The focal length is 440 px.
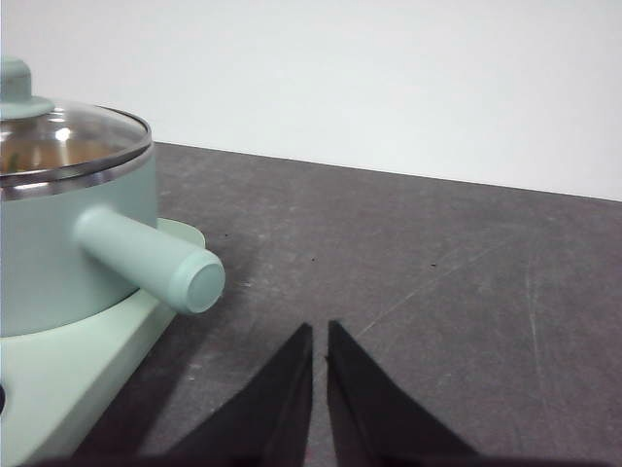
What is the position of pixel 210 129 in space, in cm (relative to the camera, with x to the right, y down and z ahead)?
(-18.4, -17.4, 74.7)

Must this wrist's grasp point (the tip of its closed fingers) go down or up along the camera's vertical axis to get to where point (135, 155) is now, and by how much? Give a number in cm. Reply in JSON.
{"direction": "up", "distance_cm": 7.5}

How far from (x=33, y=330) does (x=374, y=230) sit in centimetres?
36.8

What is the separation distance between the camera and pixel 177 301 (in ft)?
0.645

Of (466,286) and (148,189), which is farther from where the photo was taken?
(466,286)

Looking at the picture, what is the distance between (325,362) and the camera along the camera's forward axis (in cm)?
32.2

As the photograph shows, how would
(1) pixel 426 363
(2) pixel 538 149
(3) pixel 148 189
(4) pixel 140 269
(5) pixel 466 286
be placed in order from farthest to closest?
(2) pixel 538 149 > (5) pixel 466 286 > (1) pixel 426 363 > (3) pixel 148 189 > (4) pixel 140 269

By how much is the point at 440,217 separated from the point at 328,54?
0.993ft

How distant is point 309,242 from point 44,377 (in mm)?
303

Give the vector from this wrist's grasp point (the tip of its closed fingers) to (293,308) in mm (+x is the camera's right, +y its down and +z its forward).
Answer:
(-22, 36, 253)

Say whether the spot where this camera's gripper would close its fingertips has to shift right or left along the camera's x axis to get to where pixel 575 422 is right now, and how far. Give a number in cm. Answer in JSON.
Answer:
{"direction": "right", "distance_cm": 17.0}

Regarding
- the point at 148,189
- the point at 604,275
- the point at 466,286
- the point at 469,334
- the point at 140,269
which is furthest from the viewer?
the point at 604,275

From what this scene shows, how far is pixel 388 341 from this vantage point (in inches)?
13.72

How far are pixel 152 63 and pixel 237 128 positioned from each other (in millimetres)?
167

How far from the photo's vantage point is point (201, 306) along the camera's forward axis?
20.7 centimetres

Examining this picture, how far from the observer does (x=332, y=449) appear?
10.18 inches

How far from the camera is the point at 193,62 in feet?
2.304

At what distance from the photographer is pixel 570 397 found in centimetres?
31.2

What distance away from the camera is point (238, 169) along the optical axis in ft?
2.227

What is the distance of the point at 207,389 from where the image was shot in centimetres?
29.0

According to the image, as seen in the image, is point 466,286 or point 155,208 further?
point 466,286

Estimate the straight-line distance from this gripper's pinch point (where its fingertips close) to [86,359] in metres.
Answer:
0.166

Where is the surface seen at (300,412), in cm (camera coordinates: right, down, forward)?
(-0.4, 3.9, 9.6)

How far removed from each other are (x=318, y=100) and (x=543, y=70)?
33.3cm

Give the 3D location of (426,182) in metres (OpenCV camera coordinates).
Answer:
(0.172, -0.080, 0.701)

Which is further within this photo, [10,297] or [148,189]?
[148,189]

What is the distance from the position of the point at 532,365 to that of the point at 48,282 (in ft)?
1.097
